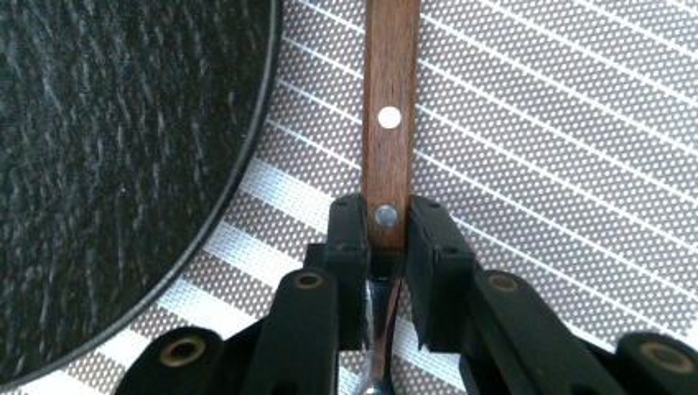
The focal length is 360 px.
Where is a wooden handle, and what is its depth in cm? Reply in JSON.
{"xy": [395, 181], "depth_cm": 8.6}
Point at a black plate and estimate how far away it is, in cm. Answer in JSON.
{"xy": [137, 78], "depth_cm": 10.4}
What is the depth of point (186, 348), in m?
0.056
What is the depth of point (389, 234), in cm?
8.7
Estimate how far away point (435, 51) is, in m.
0.113
